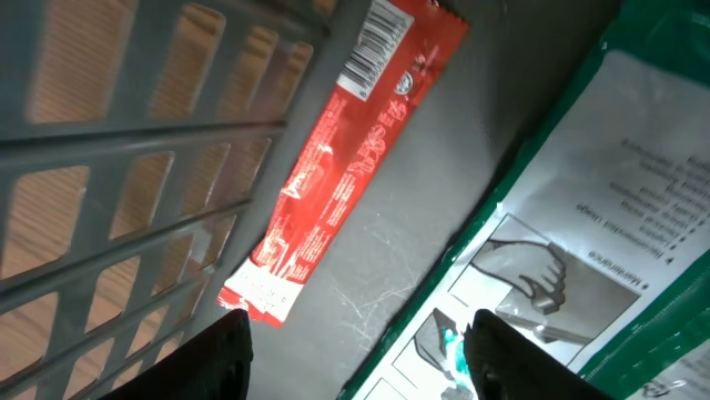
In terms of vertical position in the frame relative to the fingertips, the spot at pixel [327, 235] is further up.
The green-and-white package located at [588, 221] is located 8.8 centimeters from the end effector's fingertips.
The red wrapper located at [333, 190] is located 6.1 centimeters from the end effector's fingertips.
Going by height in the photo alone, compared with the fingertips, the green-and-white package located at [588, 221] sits higher.
